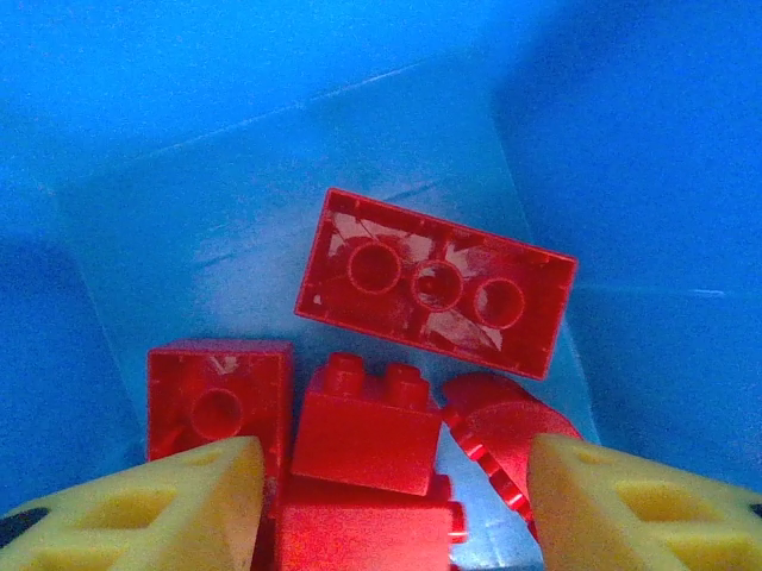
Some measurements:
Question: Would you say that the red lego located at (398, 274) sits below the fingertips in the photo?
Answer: no

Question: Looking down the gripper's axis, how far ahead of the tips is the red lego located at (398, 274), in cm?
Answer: around 3.3 cm

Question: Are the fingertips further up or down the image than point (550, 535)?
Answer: up

